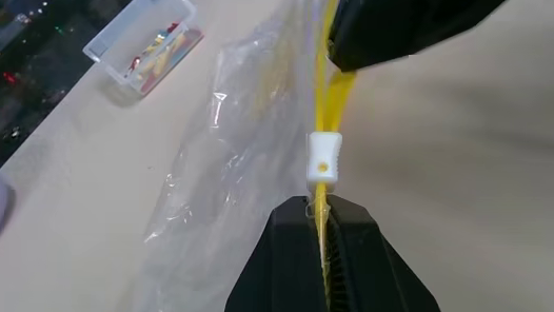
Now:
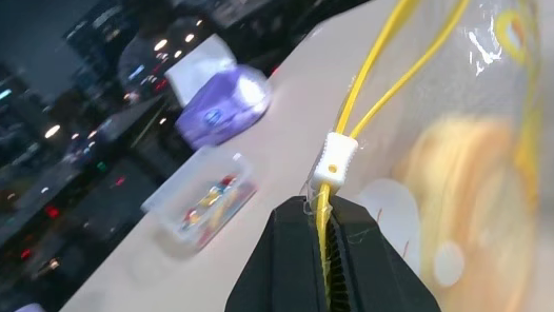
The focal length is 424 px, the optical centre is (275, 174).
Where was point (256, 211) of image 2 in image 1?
[202, 56]
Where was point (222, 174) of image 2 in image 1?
[169, 20]
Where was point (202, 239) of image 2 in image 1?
[146, 86]
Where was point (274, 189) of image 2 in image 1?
[221, 34]
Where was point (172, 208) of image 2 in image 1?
[116, 55]
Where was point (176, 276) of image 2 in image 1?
[119, 123]
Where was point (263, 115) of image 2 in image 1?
out of view
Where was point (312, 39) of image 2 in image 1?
out of view
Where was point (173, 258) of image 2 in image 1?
[117, 107]
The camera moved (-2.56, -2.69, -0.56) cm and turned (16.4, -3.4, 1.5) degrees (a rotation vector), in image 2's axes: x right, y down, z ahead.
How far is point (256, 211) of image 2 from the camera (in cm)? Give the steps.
Same point in image 1: (202, 56)
Lens distortion: small
Without the rotation = (202, 56) rotated by (-16.4, 3.4, -1.5) degrees = (229, 182)
Parallax in y = 182 - 211 = -29 px
Pixels from centre = 182 - 174 = 8 px
Depth = (focal length × move down - pixels from centre × move ahead) / parallax = (424 × (-2.69) - 8 × (-0.56)) / (-29) = (-1140.56 - (-4.48)) / (-29) = -1136.08 / (-29) = 39.2 cm
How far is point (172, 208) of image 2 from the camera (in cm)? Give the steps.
Same point in image 1: (116, 55)
Lens distortion: small
Without the rotation = (116, 55) rotated by (-16.4, 3.4, -1.5) degrees = (148, 184)
Parallax in x = 148 - 172 = -24 px
Pixels from centre = 148 - 275 = -127 px
Depth = (focal length × move right - pixels from centre × move ahead) / parallax = (424 × (-2.56) - (-127) × (-0.56)) / (-24) = (-1085.44 - 71.12) / (-24) = -1156.56 / (-24) = 48.2 cm
